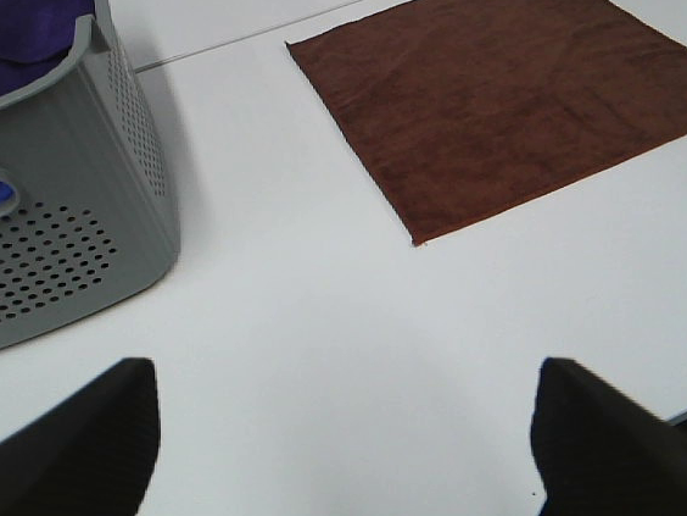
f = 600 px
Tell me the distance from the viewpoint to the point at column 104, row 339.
45.1 cm.
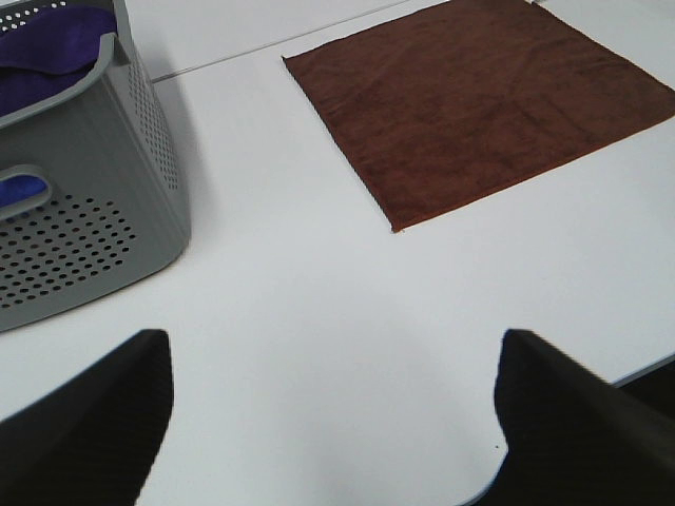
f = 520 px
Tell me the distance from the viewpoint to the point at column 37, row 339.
44.3 cm.
